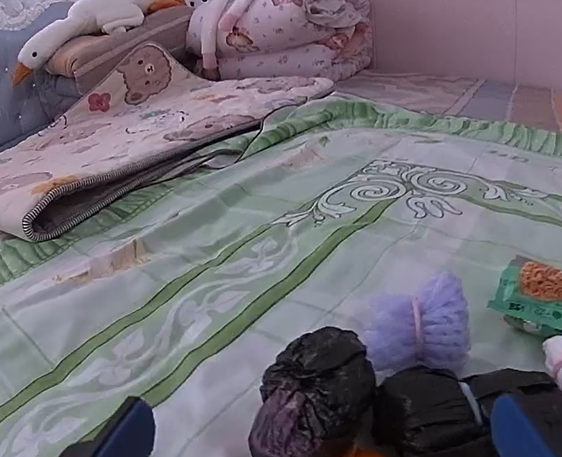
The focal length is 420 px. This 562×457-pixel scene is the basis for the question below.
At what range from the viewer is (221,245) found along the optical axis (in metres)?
0.435

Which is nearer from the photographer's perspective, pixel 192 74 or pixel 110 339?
pixel 110 339

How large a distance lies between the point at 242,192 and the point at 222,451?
396mm

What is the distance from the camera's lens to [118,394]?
0.844ft

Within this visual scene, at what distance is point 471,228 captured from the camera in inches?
15.96

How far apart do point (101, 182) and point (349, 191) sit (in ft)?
1.183

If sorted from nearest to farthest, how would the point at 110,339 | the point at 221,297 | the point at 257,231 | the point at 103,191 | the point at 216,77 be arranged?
the point at 110,339, the point at 221,297, the point at 257,231, the point at 103,191, the point at 216,77

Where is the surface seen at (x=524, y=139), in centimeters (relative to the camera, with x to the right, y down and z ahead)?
(45.3, -18.3, 68.4)

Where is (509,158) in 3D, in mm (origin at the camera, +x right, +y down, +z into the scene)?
(363, -123, 597)

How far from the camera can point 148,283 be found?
0.379 metres

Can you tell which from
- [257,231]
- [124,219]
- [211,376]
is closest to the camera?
[211,376]

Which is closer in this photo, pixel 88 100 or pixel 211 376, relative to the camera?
pixel 211 376

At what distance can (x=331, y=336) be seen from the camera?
209mm

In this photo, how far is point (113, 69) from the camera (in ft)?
4.256

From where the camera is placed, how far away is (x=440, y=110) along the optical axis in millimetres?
951

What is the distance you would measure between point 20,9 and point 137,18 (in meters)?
0.620

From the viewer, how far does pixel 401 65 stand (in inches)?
64.37

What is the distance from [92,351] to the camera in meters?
0.298

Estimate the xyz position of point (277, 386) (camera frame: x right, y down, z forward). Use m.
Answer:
(-0.003, 0.078, 0.196)

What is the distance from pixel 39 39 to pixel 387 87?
4.207ft

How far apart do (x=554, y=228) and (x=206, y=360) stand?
0.381 meters

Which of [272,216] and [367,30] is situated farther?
[367,30]

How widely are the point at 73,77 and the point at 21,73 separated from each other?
0.974ft
